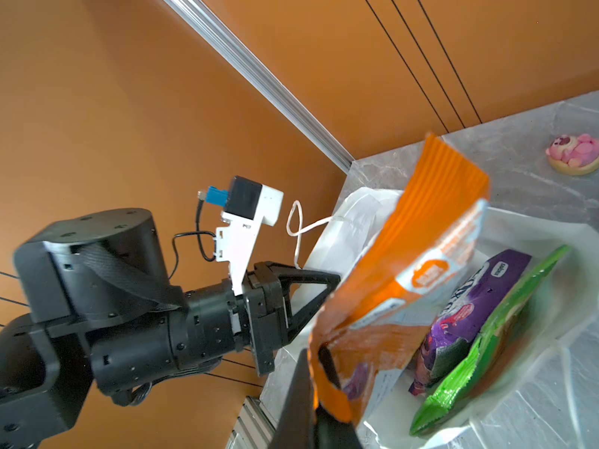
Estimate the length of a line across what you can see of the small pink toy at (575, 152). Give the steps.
Actual size ≈ 5.2 cm
Edge pixels: (575, 137), (577, 175)
Size in the image = √((577 − 575)² + (175 − 137)²) = 38 px
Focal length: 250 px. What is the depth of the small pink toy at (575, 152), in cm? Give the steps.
Distance = focal length × actual size ÷ size in the image = 250 × 5.2 ÷ 38 = 34.2 cm
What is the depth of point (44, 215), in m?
0.47
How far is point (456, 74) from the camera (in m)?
0.50
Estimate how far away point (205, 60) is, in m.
0.64
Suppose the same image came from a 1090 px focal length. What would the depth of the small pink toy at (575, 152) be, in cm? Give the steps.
Distance = focal length × actual size ÷ size in the image = 1090 × 5.2 ÷ 38 = 149.2 cm
